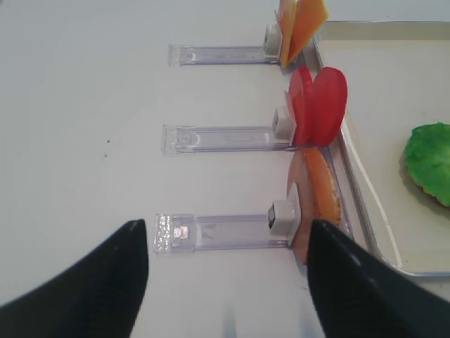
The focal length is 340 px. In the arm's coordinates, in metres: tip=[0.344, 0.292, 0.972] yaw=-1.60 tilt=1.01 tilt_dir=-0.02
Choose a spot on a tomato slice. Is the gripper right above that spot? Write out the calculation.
Tomato slice: pixel (330, 84)
Where the gripper would land: (230, 334)
Offset right in the picture ≈ 0.103 m
Offset up in the picture ≈ 0.207 m
Picture right, in the arm's axes = (cos(yaw), sin(yaw)) = (cos(-1.60), sin(-1.60)) = (-0.029, -1.000)
Picture up, in the arm's axes = (-sin(yaw), cos(yaw)) = (1.000, -0.029)
Move = offset right * picture right + offset up * picture up = 0.103 * (-0.029, -1.000) + 0.207 * (1.000, -0.029) = (0.204, -0.109) m
New position = tip + move = (0.344, 0.292) + (0.204, -0.109) = (0.548, 0.183) m
Distance to move = sqrt(0.204^2 + (-0.109)^2) = 0.231 m
Lined up (within 0.02 m)? 0.231 >= 0.02, so no
